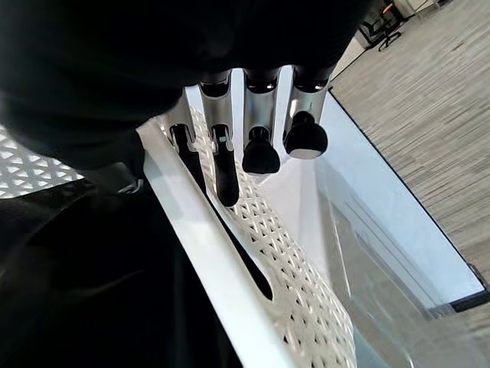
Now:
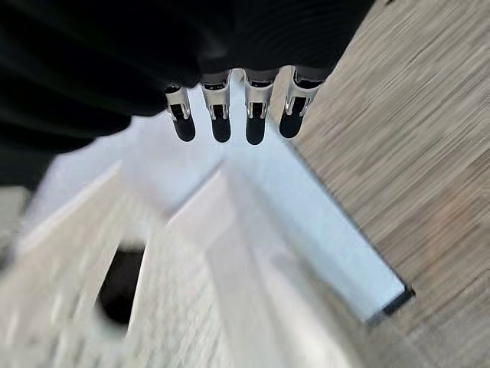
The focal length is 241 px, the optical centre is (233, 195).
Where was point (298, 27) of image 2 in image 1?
on the gripper
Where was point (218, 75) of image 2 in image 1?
on the gripper
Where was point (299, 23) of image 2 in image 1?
on the gripper
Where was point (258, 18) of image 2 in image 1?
on the gripper
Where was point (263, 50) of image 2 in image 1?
on the gripper
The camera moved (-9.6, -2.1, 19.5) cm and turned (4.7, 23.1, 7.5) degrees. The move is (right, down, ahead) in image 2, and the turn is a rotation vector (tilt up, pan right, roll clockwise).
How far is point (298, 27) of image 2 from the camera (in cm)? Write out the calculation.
Match in image 1: it moves with the camera, so can't triangulate
Depth by eye ≈ 4.9 cm
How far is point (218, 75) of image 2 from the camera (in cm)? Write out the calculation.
Match in image 1: it moves with the camera, so can't triangulate
Depth by eye ≈ 8.0 cm
